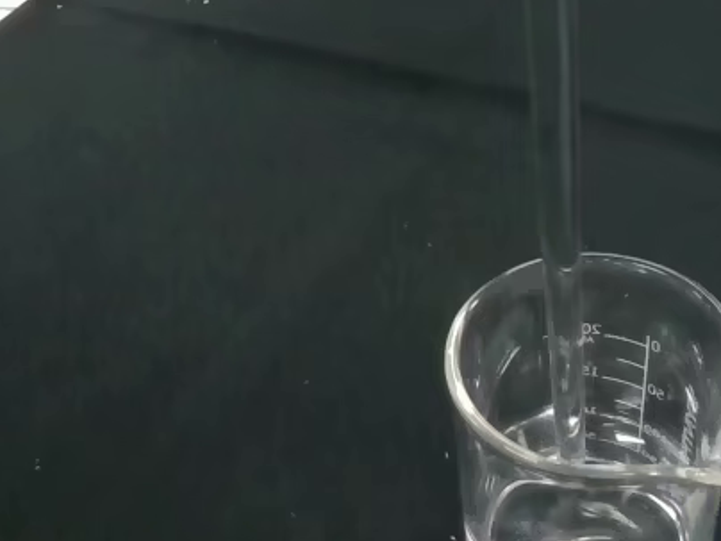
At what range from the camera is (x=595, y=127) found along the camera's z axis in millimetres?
460

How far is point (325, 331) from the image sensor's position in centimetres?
39.3

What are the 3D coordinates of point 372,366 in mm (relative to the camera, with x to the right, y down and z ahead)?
(4, 34, 379)

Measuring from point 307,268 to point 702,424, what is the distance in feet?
0.616

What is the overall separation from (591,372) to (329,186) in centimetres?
18.5

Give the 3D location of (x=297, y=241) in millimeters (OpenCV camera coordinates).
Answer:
(-25, -11, 428)

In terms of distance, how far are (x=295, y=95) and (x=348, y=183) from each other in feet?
0.232

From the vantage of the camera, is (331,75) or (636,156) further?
(331,75)

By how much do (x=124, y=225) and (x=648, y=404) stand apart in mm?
239

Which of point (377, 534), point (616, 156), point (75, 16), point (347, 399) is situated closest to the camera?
point (377, 534)

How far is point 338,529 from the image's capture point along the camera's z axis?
334 mm

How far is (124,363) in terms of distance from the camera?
1.290ft

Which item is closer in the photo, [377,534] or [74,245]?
[377,534]

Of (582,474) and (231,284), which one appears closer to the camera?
(582,474)

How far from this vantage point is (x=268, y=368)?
383 mm

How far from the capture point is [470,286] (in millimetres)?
401

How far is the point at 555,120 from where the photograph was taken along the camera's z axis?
17.98 inches

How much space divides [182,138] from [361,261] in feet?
0.387

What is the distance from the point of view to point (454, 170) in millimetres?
450

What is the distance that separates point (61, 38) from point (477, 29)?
210mm

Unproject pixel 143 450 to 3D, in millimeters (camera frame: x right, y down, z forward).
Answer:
(-72, 60, 364)

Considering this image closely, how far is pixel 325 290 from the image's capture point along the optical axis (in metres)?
0.408

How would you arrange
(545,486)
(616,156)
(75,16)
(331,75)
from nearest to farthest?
(545,486) → (616,156) → (331,75) → (75,16)
